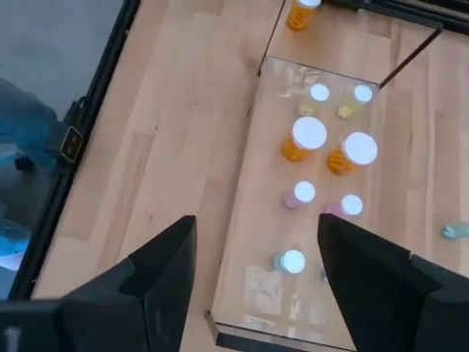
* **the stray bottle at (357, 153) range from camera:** 16.0 inches
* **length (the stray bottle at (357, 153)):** 2.8 inches
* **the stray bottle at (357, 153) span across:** 1.5 inches
